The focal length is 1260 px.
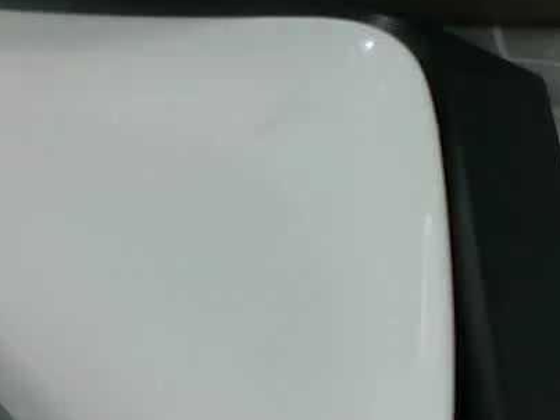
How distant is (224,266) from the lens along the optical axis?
0.311 m

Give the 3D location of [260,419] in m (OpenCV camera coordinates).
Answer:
(-0.004, 0.046, 0.275)

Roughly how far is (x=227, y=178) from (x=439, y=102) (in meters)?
0.060

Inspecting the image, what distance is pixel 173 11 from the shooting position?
39.4 cm

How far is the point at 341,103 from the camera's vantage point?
0.344 m

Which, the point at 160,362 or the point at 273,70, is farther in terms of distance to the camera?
the point at 273,70

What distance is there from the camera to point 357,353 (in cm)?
28.5

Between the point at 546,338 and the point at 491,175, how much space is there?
0.054 meters

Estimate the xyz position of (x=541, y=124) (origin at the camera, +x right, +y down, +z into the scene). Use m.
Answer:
(0.067, -0.022, 0.322)

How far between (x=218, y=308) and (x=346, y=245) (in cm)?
3.6

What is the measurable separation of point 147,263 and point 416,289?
0.068m

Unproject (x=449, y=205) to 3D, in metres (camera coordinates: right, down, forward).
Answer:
(0.042, -0.001, 0.312)

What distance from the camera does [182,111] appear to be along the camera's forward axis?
1.171 ft

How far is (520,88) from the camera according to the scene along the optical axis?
0.332 metres

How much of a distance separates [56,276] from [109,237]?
0.058 feet

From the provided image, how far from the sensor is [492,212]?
30.1cm

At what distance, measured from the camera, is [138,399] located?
281 mm

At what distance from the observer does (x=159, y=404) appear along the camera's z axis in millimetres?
280

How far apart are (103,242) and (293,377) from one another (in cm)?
6.7

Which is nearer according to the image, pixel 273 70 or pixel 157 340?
pixel 157 340
